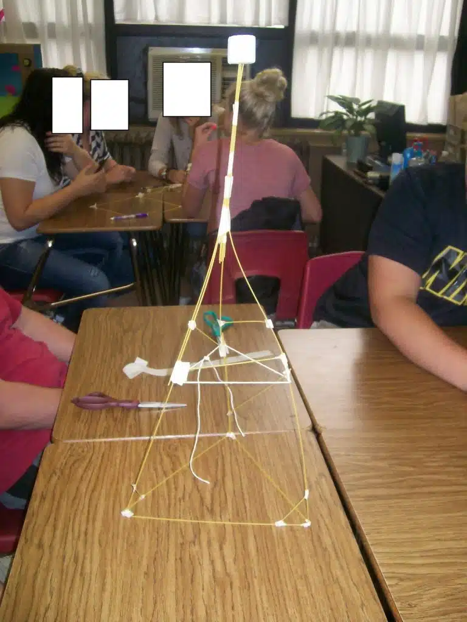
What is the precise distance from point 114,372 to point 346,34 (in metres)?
3.56

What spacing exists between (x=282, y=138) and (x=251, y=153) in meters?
1.98

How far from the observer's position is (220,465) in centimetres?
80

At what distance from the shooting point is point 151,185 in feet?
9.56

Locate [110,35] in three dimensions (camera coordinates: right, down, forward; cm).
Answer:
(-87, -195, 373)

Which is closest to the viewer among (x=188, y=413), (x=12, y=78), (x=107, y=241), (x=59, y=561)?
(x=59, y=561)

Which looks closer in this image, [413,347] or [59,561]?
[59,561]

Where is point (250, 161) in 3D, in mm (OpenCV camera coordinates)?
(69, -619, 2176)

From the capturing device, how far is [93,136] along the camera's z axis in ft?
9.75

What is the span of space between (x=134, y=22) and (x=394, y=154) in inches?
85.6

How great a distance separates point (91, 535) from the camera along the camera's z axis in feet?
2.22

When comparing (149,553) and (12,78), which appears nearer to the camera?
(149,553)

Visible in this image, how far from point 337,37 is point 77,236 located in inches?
97.6

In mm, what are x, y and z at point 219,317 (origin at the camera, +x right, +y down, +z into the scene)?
(-29, 15, 1135)

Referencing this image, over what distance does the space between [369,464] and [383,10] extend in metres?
3.77

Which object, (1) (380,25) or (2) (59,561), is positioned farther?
(1) (380,25)

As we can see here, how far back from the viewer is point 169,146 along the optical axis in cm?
335

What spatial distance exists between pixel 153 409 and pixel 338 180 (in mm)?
2953

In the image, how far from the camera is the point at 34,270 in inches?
86.5

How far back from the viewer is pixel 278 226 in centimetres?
209

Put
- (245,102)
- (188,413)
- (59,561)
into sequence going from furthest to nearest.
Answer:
1. (245,102)
2. (188,413)
3. (59,561)

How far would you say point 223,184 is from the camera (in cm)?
221

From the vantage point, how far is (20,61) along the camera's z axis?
3.45m
